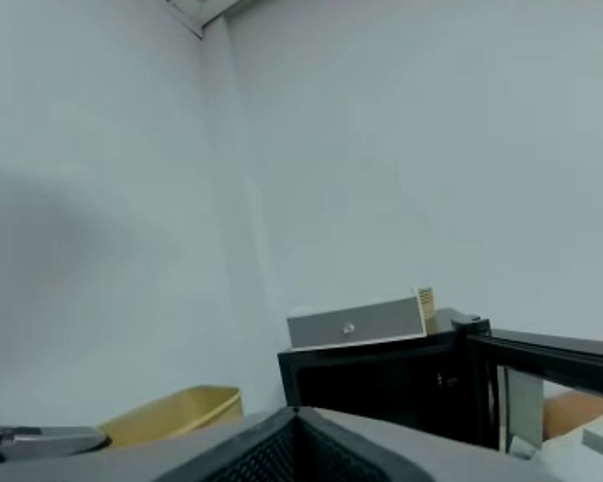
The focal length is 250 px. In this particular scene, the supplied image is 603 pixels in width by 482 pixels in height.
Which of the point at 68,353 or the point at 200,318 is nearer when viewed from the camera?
the point at 68,353

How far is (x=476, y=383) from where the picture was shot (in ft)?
0.928

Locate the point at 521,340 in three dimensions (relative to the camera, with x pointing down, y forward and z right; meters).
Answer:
(0.102, 0.222, 0.254)

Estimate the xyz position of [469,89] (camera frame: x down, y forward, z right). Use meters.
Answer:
(-0.505, 0.697, 0.531)

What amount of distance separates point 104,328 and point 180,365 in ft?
0.751

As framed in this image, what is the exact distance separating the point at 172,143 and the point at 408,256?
33.65 inches

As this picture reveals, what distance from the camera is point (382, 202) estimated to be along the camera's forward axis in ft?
2.466

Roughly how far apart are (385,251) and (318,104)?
0.575 meters

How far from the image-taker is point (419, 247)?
69.2 cm

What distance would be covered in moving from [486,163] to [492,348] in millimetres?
614

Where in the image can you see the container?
(170, 412)

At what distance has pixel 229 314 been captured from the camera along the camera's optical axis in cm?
81.6

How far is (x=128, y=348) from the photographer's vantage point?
487mm

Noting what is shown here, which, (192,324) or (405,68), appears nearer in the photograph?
(192,324)

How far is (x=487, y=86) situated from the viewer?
67.2cm

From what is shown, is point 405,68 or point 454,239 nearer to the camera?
point 454,239

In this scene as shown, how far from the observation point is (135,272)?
574 mm

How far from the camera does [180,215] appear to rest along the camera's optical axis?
76.9 cm
